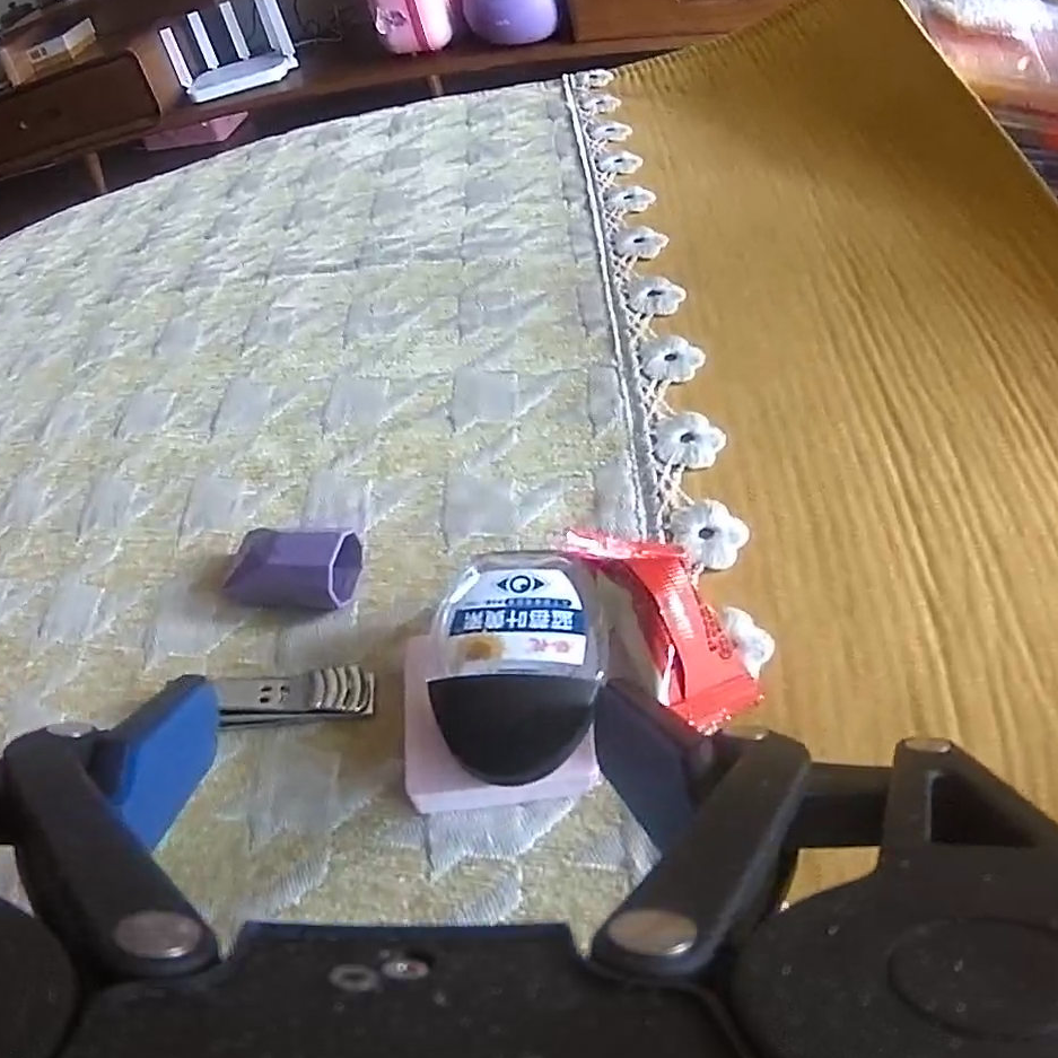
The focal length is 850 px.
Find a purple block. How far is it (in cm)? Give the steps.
Location: (285, 569)
Edges: (231, 568), (360, 571)
Size in pixels = sqrt((360 - 231)**2 + (571 - 568)**2) = 129 px
Physical size ~ 3.6 cm
Depth = focal length * physical size / size in pixels = 850 * 3.6 / 129 = 23.7 cm
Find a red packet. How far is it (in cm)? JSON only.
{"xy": [692, 650], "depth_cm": 16.8}
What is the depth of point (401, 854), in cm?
17.4
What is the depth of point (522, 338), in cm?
27.9
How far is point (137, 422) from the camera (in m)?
0.305
